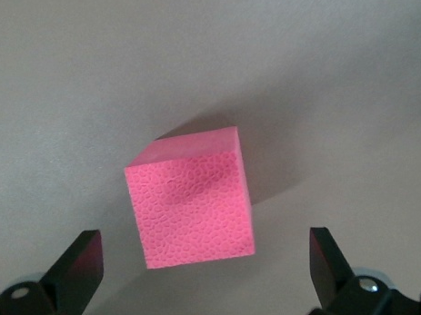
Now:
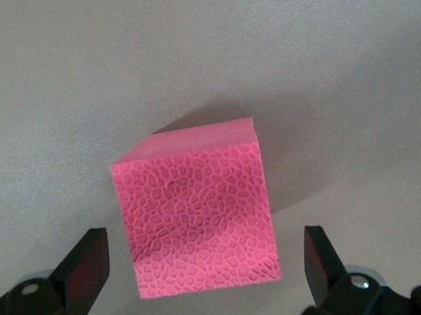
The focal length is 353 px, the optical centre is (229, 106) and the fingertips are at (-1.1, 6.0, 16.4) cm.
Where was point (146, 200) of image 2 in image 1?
[151, 194]
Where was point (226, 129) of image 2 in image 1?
[214, 137]
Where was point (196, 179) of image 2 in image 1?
[188, 178]
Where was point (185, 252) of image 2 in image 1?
[181, 234]
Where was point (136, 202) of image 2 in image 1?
[143, 196]
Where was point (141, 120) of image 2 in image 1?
[146, 128]
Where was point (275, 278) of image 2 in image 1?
[250, 253]
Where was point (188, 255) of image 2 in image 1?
[183, 236]
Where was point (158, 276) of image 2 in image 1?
[161, 251]
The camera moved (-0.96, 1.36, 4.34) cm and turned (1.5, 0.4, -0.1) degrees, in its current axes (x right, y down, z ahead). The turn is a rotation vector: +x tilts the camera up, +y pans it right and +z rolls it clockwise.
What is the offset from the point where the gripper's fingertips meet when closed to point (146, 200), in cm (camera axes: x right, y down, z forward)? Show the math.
Match in image 1: (151, 194)
Lens distortion: small
Without the rotation = (151, 194) rotated by (-1.5, -0.4, 0.1) degrees = (148, 204)
Shift in y = 204 - 200 = 4 px, too small to triangulate
Estimated depth ≈ 14.5 cm
Right of the camera = (x - centre x) * depth / focal length = (146 - 229) * 14.5 / 353 = -3.4 cm
Down from the camera = (y - centre y) * depth / focal length = (200 - 106) * 14.5 / 353 = 3.9 cm
Offset = (right, down, depth) - fingertips = (-3.4, 3.9, 14.5) - (-1.1, 6.0, 16.4) = (-2.3, -2.1, -1.9) cm
Between the fingers? no
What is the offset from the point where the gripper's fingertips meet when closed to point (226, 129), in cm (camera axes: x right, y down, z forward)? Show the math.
Match in image 1: (214, 137)
Lens distortion: small
Without the rotation = (214, 137) rotated by (-1.5, -0.4, 0.1) degrees = (211, 146)
Shift in y = 146 - 129 = 17 px
Pixels from centre = 146 - 106 = 40 px
Depth = (focal length * move down - pixels from centre * move ahead) / shift = (353 * 1.36 - 40 * 4.34) / 17 = (480.08 - 173.6) / 17 = 306.48 / 17 = 18.0 cm
Right of the camera = (x - centre x) * depth / focal length = (226 - 229) * 18.0 / 353 = -0.2 cm
Down from the camera = (y - centre y) * depth / focal length = (129 - 106) * 18.0 / 353 = 1.2 cm
Offset = (right, down, depth) - fingertips = (-0.2, 1.2, 18.0) - (-1.1, 6.0, 16.4) = (0.9, -4.8, 1.6) cm
Between the fingers? no
